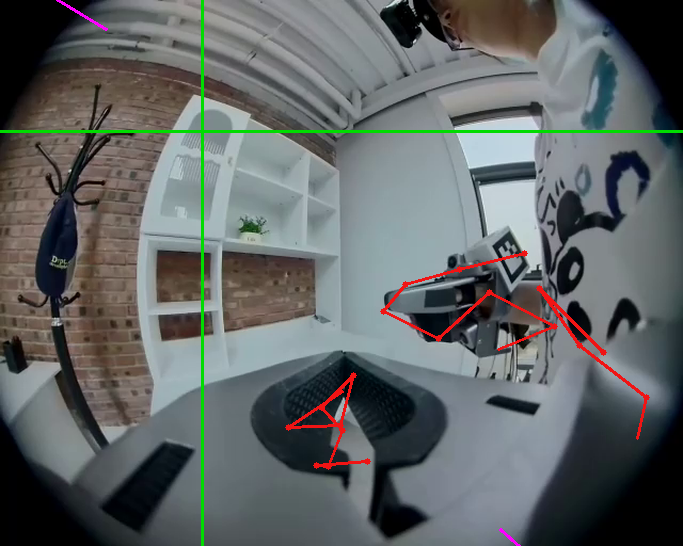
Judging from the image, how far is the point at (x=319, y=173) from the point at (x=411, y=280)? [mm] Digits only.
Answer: 1015
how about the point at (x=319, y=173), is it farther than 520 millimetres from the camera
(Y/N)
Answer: Y
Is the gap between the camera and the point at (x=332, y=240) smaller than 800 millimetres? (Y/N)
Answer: N
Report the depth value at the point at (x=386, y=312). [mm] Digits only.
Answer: 1169
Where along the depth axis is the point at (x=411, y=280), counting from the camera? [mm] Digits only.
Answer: 1067
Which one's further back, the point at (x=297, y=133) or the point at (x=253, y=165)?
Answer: point at (x=297, y=133)
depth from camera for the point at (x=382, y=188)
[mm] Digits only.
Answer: 1209
